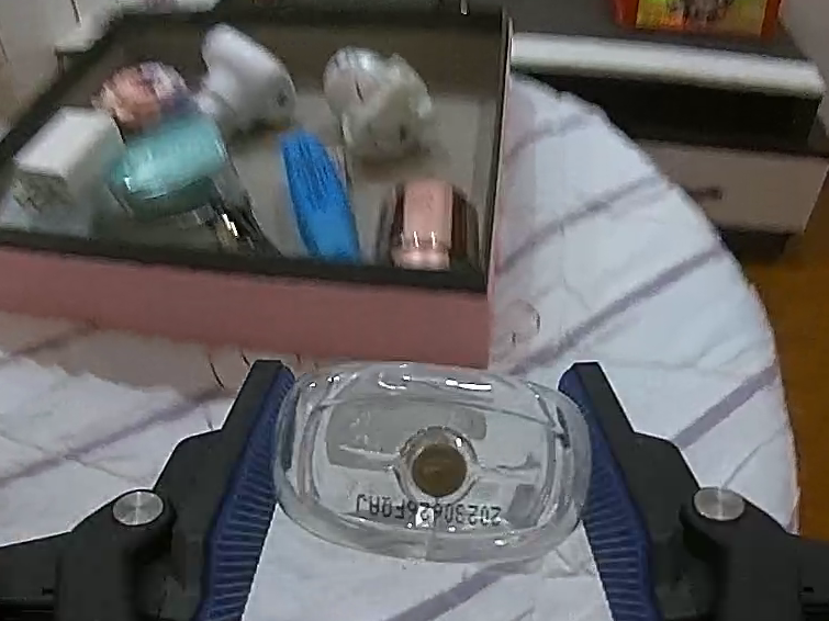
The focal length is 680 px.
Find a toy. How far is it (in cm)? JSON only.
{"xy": [382, 105], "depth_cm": 36.2}
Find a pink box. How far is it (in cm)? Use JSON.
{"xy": [126, 273], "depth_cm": 27.3}
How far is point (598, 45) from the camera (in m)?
1.154
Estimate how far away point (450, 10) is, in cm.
42.5
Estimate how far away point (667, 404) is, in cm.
25.8
